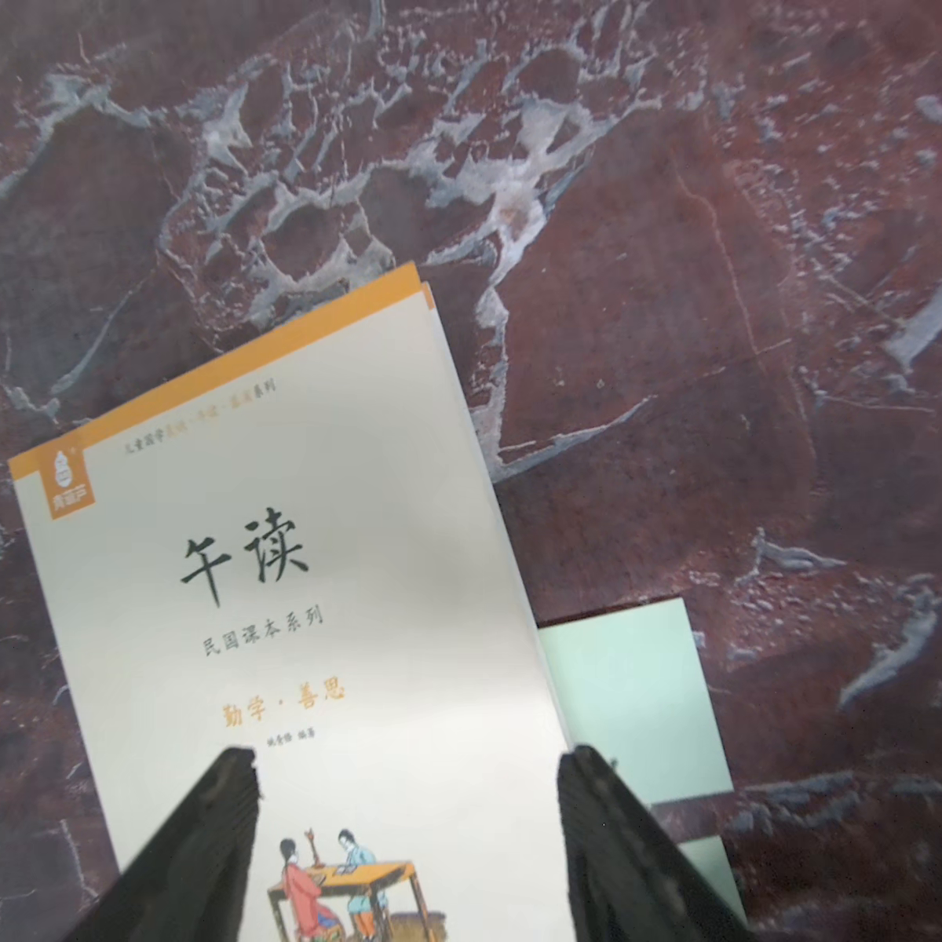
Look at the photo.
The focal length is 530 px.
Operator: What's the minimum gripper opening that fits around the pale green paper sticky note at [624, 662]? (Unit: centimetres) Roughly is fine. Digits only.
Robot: 4
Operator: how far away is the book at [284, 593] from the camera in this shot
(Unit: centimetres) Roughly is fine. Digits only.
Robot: 17
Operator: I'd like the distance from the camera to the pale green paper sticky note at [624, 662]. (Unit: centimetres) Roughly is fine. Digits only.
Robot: 15
